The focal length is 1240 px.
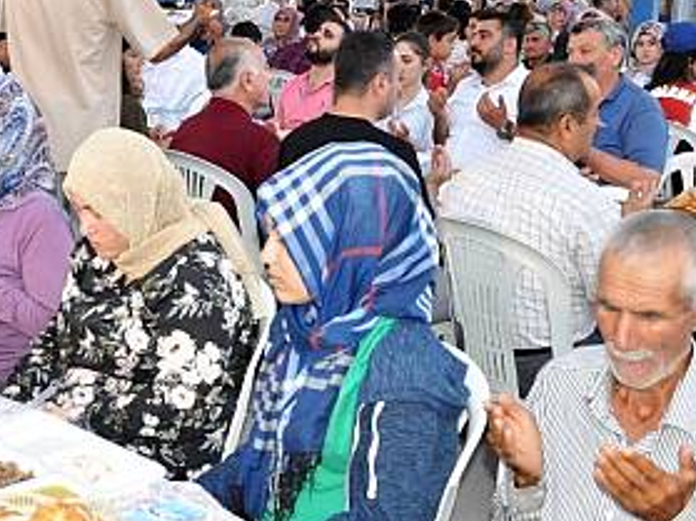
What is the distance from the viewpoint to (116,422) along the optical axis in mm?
2858

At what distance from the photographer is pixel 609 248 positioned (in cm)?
227

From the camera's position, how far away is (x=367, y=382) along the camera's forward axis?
7.82 feet

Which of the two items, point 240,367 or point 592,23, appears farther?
point 592,23

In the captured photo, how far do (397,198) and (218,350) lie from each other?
0.60 metres

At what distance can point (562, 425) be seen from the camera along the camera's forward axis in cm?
239

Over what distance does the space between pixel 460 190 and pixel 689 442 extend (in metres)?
1.76

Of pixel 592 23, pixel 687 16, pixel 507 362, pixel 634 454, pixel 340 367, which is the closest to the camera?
pixel 634 454

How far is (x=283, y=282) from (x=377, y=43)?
77.3 inches

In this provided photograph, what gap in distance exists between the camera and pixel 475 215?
3.84 metres

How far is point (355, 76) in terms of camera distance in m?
4.29

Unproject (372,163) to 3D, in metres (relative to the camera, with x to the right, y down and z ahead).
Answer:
(0.05, -0.20, 2.56)

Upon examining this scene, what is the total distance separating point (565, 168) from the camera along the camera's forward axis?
3776mm

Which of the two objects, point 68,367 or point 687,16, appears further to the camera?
point 687,16

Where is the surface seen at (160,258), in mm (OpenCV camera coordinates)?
(-436, -6, 2865)

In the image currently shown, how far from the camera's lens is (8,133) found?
10.9 feet

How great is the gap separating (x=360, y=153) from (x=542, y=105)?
4.43ft

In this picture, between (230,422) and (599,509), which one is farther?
(230,422)

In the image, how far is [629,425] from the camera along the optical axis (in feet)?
7.67

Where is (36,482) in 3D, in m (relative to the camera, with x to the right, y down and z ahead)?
(-0.57, 0.41, 2.22)

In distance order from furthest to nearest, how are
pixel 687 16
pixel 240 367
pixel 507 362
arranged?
pixel 687 16, pixel 507 362, pixel 240 367

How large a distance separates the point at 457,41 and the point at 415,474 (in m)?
6.81

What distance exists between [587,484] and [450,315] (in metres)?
2.34
